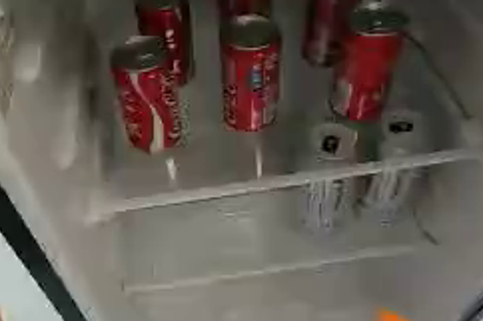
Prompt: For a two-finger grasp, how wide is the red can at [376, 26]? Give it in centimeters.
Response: 4.7

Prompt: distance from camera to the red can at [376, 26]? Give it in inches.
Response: 16.8

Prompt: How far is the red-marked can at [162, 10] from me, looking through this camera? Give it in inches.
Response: 18.8

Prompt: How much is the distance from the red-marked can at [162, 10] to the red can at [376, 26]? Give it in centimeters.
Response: 20.6

